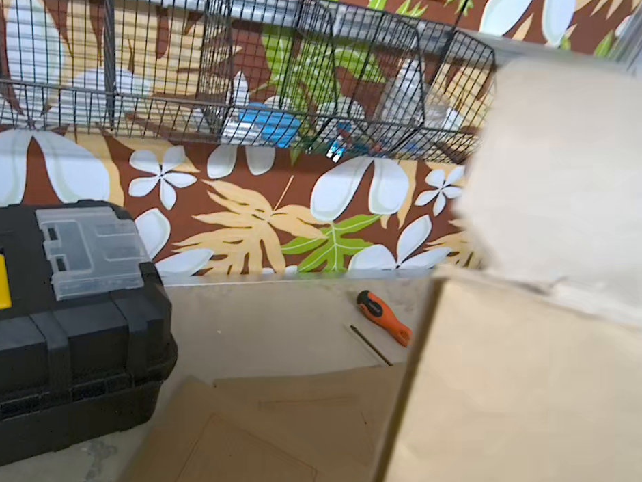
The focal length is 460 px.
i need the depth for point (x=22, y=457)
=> Maybe 15.9 inches.
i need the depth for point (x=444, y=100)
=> Maybe 29.8 inches.
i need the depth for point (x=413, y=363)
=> Maybe 3.6 inches.
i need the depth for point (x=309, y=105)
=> Maybe 26.0 inches.
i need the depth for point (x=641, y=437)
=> Maybe 3.7 inches.
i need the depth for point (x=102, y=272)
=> Maybe 15.7 inches.
